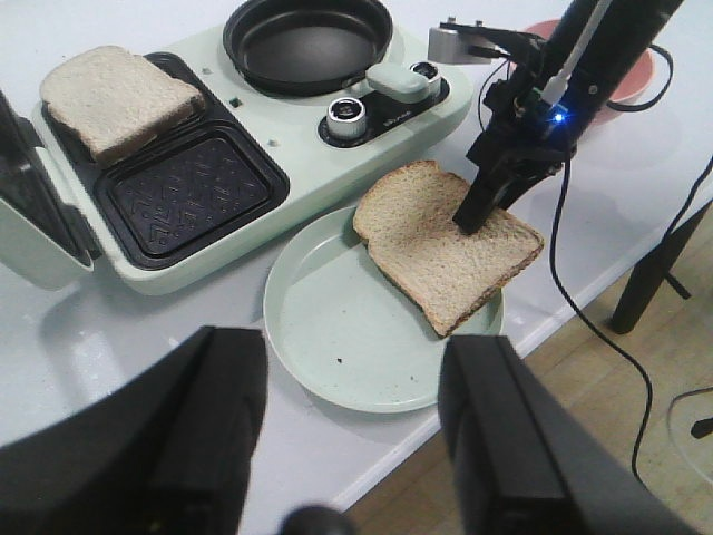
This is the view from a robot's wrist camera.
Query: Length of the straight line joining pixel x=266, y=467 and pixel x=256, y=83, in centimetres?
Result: 33 cm
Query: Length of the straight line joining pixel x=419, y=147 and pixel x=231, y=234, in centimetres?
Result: 19 cm
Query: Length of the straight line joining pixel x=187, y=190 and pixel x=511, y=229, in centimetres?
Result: 26 cm
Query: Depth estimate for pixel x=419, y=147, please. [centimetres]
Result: 49 cm
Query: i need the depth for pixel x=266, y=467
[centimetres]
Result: 37 cm
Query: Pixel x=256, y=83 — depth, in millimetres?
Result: 509 mm
